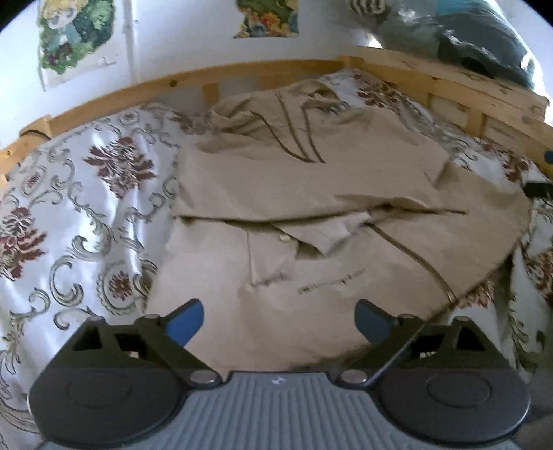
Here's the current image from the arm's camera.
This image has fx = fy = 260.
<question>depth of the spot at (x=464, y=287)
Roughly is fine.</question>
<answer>Around 23 cm.</answer>
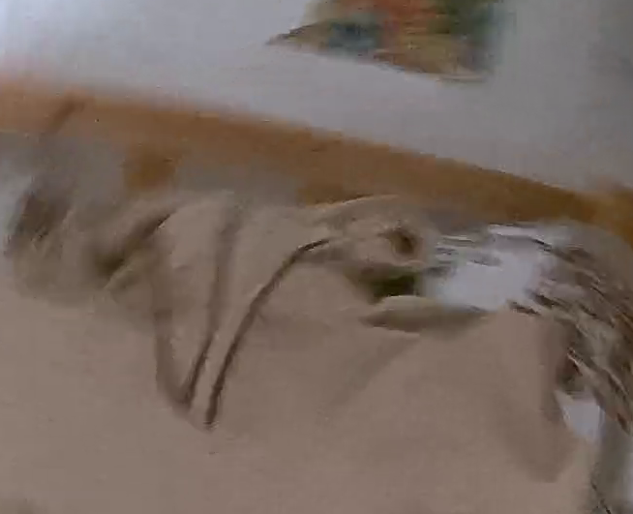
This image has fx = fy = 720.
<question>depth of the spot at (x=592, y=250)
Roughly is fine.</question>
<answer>Around 65 cm.</answer>
